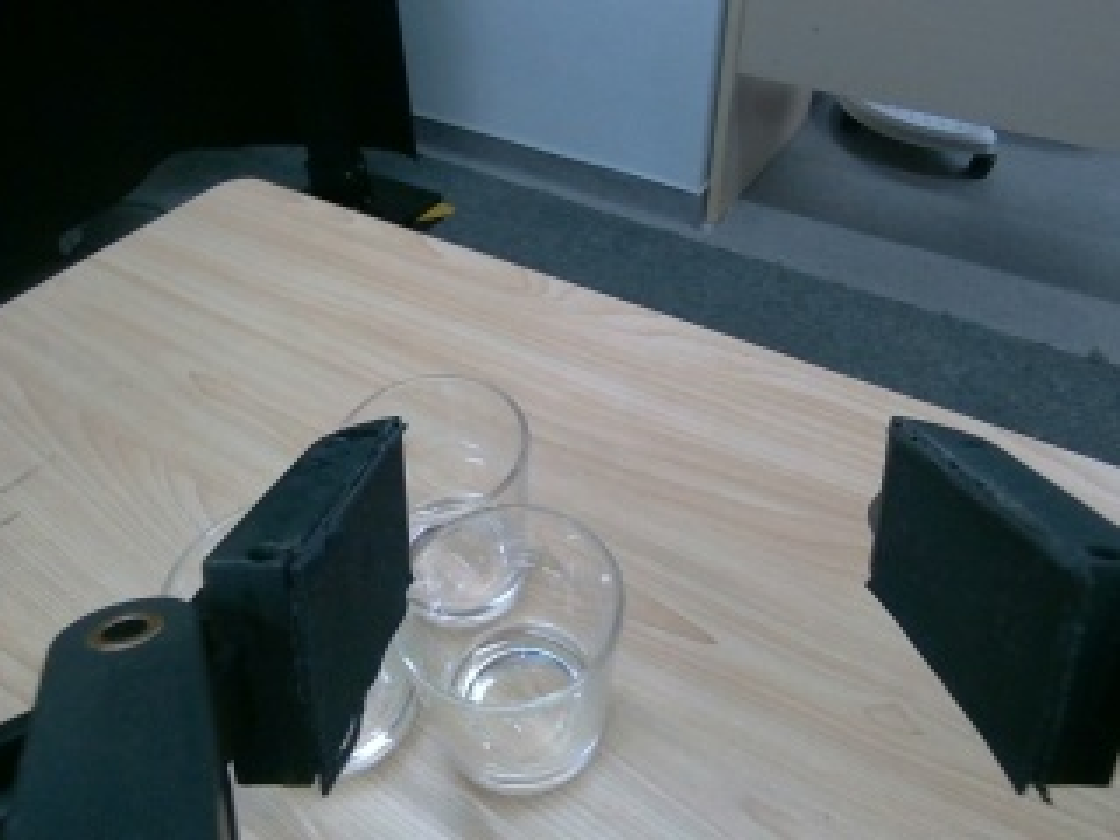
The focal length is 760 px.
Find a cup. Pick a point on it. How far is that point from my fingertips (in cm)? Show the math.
Where the fingertips would meet: at (638, 464), depth: about 11.2 cm
Cup: at (512, 673), depth: about 30.3 cm
Ahead = object depth - fingertip depth = 30.3 - 11.2 = 19.1 cm
Right of the fingertips: about -3.5 cm
Down from the fingertips: about 9.5 cm
Straight-line distance = sqrt(ahead^2 + right^2 + down^2) = sqrt(19.1^2 + (-3.5)^2 + 9.5^2) = 21.6 cm
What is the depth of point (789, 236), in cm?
158.6
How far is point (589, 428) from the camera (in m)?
0.402
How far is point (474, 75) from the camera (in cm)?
167.2
